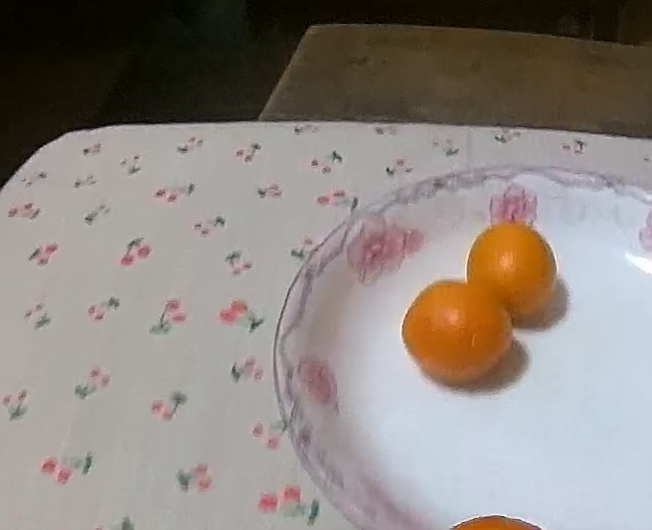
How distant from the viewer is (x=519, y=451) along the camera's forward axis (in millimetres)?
230

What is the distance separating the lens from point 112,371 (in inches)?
10.92

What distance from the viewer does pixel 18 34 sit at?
48.5cm

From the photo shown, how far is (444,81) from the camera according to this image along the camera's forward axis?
45.2 centimetres

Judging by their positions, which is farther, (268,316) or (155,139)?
(155,139)

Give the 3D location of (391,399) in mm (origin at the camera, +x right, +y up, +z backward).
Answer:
(22, -45, -246)

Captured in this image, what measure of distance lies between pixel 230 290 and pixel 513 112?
21.0 cm

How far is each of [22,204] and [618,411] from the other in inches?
11.96

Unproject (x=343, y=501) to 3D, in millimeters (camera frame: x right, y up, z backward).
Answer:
(3, -62, -190)

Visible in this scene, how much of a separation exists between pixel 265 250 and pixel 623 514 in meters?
0.19

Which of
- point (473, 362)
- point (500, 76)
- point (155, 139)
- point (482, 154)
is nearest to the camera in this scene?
point (473, 362)

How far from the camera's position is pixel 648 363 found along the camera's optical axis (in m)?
0.25

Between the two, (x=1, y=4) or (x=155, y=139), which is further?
(x=1, y=4)

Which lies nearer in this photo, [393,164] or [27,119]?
[393,164]

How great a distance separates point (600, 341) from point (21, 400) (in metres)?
0.22

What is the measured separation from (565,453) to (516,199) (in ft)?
0.37

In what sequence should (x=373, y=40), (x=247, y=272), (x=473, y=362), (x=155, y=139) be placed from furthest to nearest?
(x=373, y=40) → (x=155, y=139) → (x=247, y=272) → (x=473, y=362)

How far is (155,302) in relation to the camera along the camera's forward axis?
0.30m

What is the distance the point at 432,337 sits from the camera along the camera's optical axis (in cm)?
23.8

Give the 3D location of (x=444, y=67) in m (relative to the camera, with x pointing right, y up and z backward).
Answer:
(0.071, 0.129, -0.466)

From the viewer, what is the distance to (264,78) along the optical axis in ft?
3.14

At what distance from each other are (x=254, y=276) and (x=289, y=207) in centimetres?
4.7

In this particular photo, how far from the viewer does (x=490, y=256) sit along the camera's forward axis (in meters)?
0.26
